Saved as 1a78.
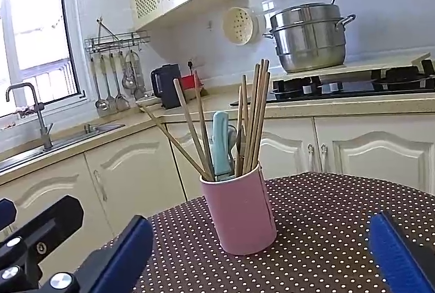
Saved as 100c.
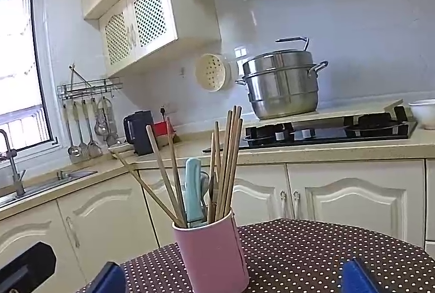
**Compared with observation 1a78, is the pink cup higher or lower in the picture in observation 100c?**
lower

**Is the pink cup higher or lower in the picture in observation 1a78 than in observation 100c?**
higher

